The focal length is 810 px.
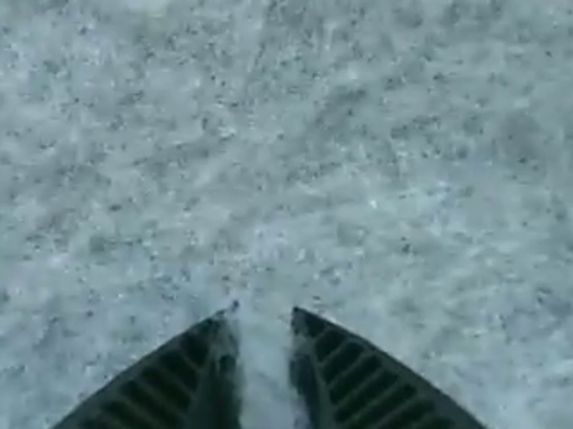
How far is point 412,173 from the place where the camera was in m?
0.130

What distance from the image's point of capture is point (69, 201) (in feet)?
0.464

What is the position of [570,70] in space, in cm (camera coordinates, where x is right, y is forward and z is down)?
(4.4, 12.6, -2.2)

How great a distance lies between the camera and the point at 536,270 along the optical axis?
127 millimetres

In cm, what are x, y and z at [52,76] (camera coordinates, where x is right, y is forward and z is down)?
(-4.1, 14.2, -2.4)

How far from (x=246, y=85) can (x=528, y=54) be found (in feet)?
0.149

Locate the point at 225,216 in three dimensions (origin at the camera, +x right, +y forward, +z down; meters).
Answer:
(-0.010, 0.136, 0.000)

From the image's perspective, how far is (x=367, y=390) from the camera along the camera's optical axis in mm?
109

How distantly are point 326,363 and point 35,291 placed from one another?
0.186 ft

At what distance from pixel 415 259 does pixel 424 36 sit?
36 mm

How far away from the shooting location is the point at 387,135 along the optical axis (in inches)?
5.17

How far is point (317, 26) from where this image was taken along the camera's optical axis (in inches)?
5.27

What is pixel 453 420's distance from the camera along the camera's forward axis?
0.328 ft

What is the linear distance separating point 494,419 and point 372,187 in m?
0.041

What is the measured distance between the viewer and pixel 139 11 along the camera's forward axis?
14.0 centimetres

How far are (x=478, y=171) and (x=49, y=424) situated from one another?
0.085 m

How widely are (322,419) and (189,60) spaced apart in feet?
0.212

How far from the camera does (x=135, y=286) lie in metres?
0.139
